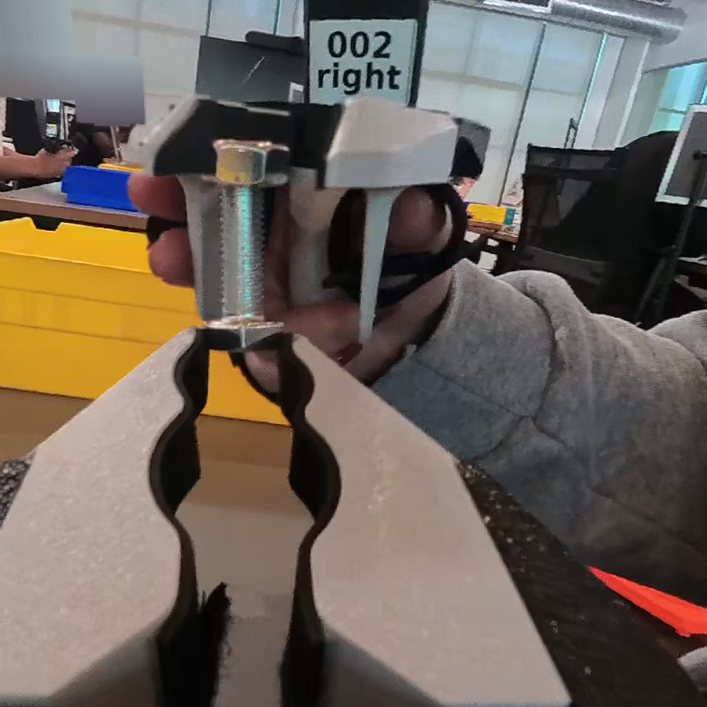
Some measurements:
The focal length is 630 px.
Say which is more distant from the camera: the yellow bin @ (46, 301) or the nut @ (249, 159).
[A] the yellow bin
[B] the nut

A

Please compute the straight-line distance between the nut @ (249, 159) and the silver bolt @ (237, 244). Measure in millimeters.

17 mm

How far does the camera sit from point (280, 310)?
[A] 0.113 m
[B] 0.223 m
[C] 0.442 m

B

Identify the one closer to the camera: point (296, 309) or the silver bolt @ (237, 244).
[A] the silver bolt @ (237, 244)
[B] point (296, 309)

A

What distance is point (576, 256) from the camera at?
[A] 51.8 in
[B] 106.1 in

B

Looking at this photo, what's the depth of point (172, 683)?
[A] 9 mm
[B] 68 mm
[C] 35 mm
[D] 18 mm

B

